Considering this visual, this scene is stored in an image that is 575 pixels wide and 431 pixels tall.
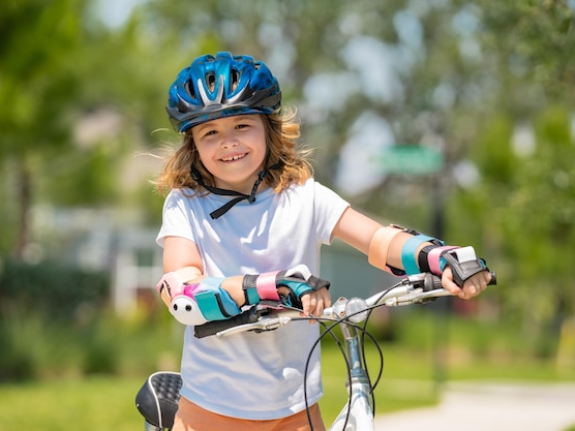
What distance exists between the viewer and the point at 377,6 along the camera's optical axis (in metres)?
68.7

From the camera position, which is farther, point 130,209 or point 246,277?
point 130,209

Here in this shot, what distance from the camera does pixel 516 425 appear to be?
63.5ft

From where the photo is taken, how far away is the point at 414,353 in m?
48.6

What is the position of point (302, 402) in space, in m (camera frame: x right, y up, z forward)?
(0.05, -0.63, 6.05)

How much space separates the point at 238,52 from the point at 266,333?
2429 inches

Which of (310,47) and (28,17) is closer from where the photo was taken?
(28,17)

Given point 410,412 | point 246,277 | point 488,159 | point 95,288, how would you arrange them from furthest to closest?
1. point 488,159
2. point 95,288
3. point 410,412
4. point 246,277

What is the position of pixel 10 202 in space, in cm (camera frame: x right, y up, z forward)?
(-864, 42, 5614)

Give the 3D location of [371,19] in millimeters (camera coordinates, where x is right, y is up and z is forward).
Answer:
(3245, 7566, 69182)

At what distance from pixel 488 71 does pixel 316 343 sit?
6694 cm

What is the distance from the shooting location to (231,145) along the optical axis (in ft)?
20.0

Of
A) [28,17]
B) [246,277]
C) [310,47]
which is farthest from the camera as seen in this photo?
[310,47]

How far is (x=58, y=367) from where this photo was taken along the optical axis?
27.4m

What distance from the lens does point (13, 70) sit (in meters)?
27.5

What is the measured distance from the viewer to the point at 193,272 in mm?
5827

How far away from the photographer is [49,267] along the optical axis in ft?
102

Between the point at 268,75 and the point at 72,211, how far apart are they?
174 feet

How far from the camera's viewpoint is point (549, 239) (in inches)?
1800

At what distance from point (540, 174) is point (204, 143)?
534 inches

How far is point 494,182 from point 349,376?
42.5 m

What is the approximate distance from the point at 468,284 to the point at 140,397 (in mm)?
1882

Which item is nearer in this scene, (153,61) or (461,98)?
(153,61)
